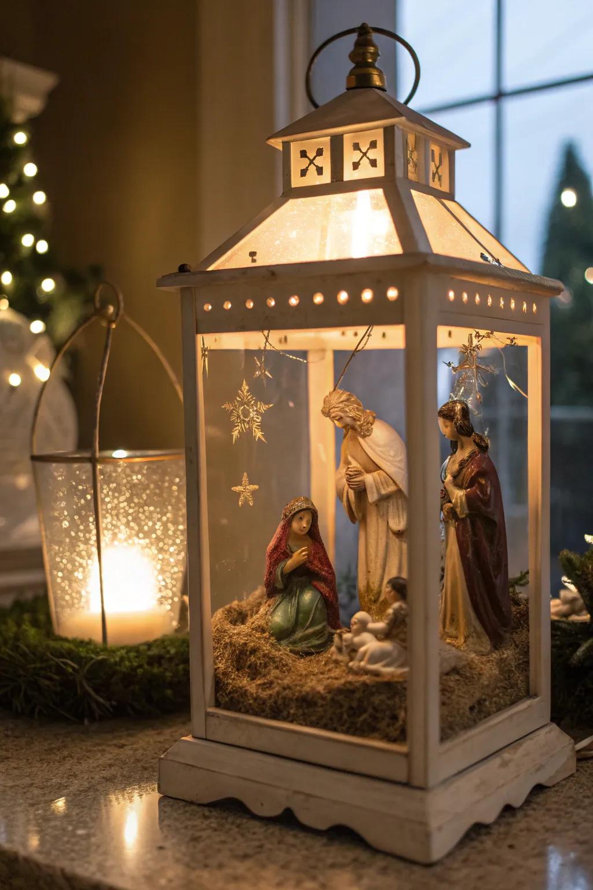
Operator: What would a ruler say the joseph figurine in white robe located at <373, 494> is, lengthwise? Use inches.
Robot: Estimated 4.4 in.
Operator: Determine the length of the mary figurine in red hood located at <300, 581>. Use inches.
Robot: It measures roughly 3.2 in.
Operator: Give me the range from the camera to the figurine in red cloak located at <472, 539>. Use inches.
Robot: Looks like 29.3 in.
Operator: Check which is bigger: the figurine in red cloak located at <472, 539> or the white wooden lantern located at <314, 310>.
Robot: Probably the white wooden lantern.
Operator: Check whether the width of the mary figurine in red hood located at <300, 581> is under 2.6 in.
Robot: Yes.
